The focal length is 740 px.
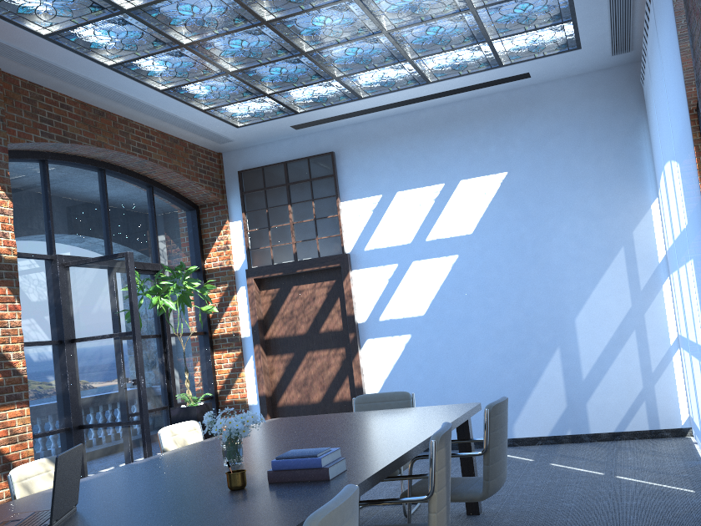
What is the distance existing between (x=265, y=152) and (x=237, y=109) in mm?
1423

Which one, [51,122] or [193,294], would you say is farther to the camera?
[193,294]

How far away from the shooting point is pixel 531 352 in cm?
821

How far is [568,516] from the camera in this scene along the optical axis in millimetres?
5118

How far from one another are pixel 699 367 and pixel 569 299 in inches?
96.8

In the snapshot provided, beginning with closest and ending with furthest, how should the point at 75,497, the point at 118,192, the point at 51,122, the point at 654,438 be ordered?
1. the point at 75,497
2. the point at 51,122
3. the point at 654,438
4. the point at 118,192

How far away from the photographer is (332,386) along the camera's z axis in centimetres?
907

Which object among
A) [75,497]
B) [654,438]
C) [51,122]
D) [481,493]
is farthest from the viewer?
[654,438]

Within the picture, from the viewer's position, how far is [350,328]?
8.88 m

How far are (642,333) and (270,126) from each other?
478 centimetres

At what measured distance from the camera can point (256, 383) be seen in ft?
30.7

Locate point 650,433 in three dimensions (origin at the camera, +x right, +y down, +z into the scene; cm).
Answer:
(316, 180, 772)

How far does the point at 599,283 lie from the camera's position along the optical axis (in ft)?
26.2

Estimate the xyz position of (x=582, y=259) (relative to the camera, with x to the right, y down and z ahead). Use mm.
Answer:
(2541, -40, 8079)

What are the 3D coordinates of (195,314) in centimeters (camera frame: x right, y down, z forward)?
(-198, 66, 944)

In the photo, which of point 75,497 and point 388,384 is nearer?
point 75,497

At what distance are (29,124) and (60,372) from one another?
7.61 ft

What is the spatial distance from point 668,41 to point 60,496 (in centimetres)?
440

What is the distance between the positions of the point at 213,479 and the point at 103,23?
12.6 ft

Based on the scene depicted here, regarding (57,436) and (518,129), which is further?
(518,129)

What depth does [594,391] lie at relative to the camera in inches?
313

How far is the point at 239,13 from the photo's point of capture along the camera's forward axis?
19.1 ft

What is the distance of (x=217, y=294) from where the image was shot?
31.4ft
